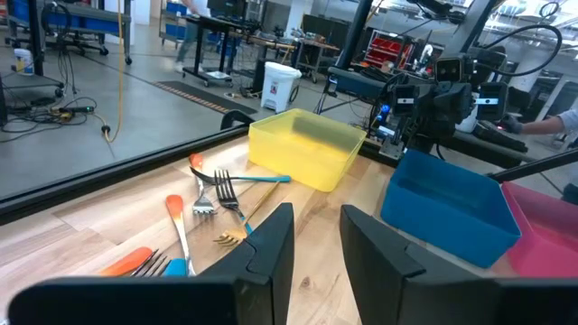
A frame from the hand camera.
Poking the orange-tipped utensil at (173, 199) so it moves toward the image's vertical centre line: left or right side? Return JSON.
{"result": "left"}
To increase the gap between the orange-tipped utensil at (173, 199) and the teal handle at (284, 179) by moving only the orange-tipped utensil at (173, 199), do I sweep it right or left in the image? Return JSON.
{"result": "left"}
